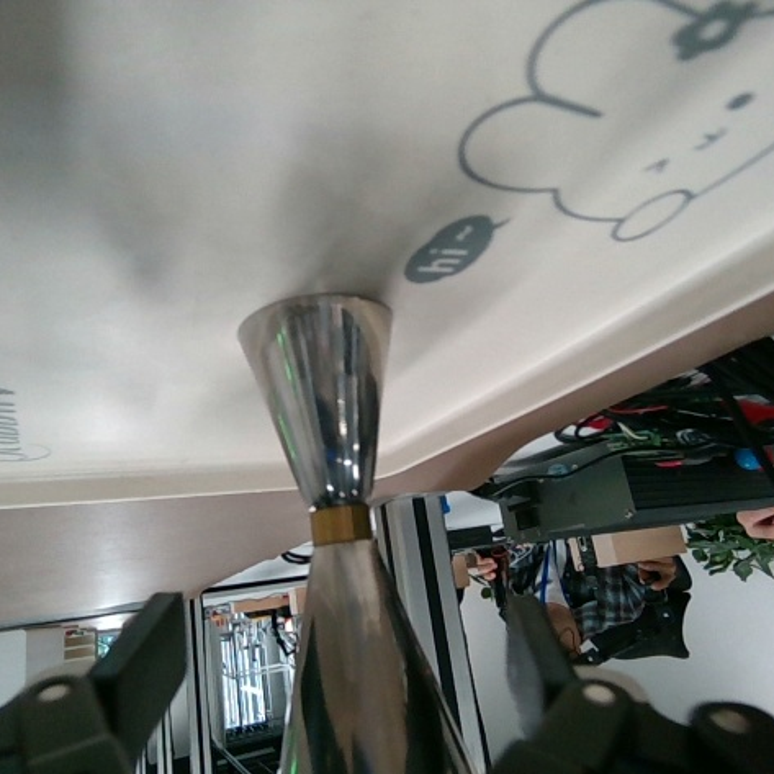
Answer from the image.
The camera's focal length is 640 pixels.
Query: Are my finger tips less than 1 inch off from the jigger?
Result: nope
